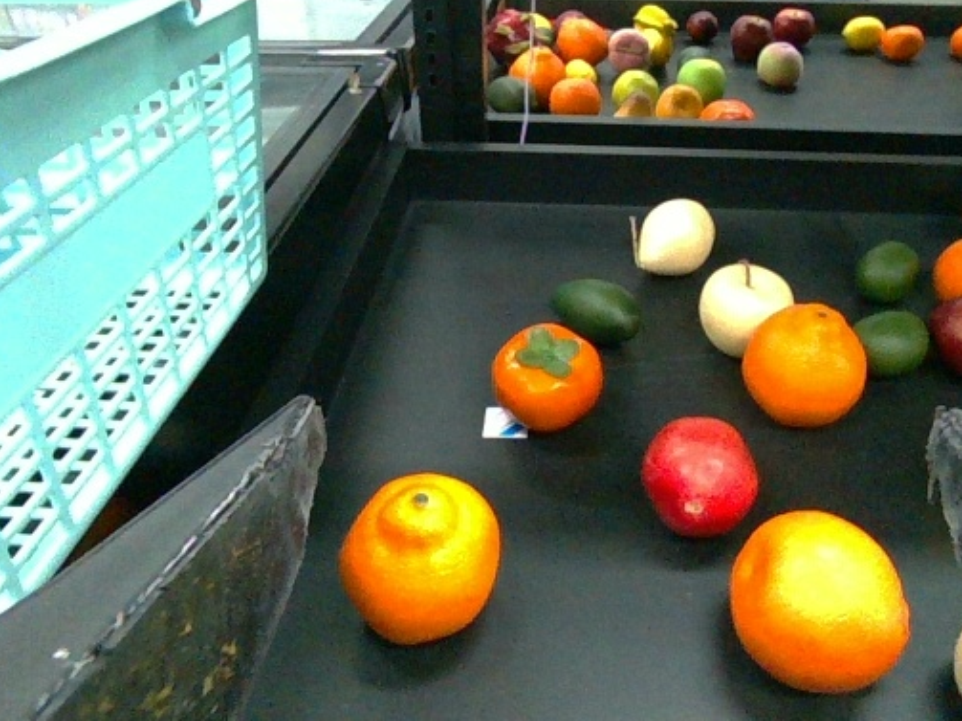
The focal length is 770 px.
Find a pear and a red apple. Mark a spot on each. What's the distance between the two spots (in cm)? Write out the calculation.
Pear: pixel (676, 238), depth ≈ 78.5 cm
Red apple: pixel (700, 473), depth ≈ 50.6 cm
Gap across the image ≈ 17.0 cm
Depth gap = 78.5 - 50.6 = 27.9 cm
Total distance = sqrt(gap across the image^2 + depth gap^2) = sqrt(17.0^2 + 27.9^2) = 32.7 cm
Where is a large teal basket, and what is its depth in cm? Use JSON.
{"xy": [106, 186], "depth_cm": 30.3}
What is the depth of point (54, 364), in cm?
27.9
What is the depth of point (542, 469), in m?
0.582
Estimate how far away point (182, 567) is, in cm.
6.9
